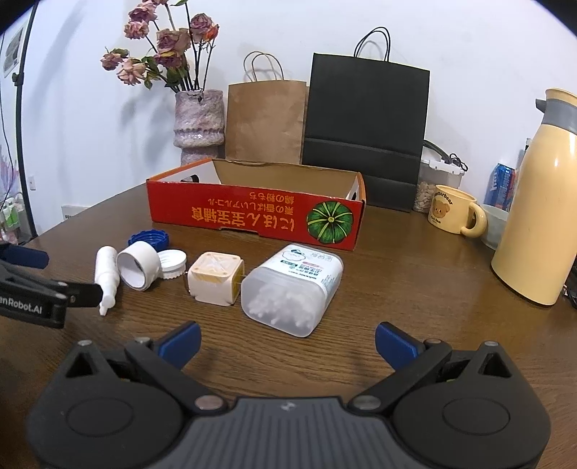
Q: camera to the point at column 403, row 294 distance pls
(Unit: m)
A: 0.276 meters
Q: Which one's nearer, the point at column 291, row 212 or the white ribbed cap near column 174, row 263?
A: the white ribbed cap near column 174, row 263
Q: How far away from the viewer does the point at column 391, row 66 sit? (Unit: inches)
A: 16.4 inches
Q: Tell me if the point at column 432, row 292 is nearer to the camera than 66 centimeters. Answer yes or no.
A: yes
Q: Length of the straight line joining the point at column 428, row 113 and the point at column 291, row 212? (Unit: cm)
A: 49.4 centimeters
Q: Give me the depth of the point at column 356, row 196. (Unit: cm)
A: 39.9 centimeters
